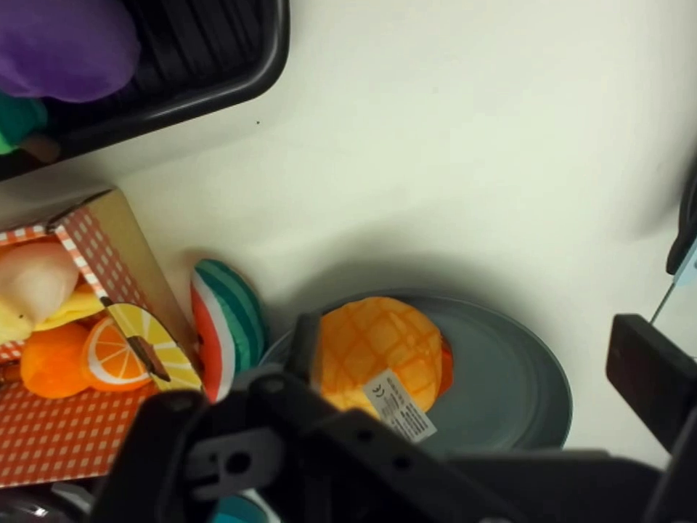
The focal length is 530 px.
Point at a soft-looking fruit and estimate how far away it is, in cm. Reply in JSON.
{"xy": [113, 369], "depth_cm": 37.2}
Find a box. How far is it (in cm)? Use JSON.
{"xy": [19, 440], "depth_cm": 39.5}
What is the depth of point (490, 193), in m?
0.36
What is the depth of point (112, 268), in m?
0.31
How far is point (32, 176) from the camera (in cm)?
36.1
